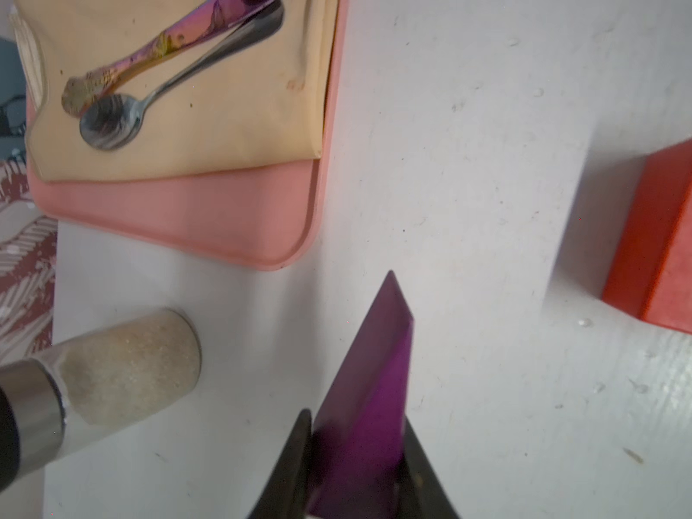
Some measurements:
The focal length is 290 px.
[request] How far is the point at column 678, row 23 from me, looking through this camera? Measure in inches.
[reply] 4.3 in
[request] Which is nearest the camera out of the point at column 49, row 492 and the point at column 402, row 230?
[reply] The point at column 402, row 230
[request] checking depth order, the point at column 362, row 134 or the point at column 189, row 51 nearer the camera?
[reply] The point at column 362, row 134
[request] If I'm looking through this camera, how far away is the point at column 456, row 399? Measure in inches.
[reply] 6.0 in
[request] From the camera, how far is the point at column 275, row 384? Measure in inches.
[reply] 7.5 in
